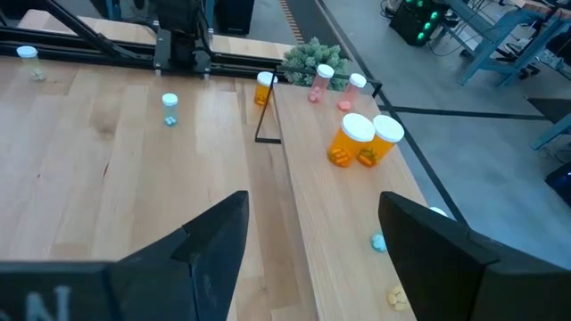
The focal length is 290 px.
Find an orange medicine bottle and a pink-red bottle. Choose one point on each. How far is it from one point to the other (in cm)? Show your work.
Orange medicine bottle: pixel (355, 133), depth ≈ 37.1 cm
Pink-red bottle: pixel (326, 71), depth ≈ 45.8 cm
Offset in the image plane ≈ 10.9 cm
Depth offset = 45.8 - 37.1 = 8.7 cm
Total distance = √(offset in the image plane² + depth offset²) = √(10.9² + 8.7²) = 13.9 cm
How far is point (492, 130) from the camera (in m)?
2.580
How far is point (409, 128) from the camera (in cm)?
225.1
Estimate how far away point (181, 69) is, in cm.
65.1
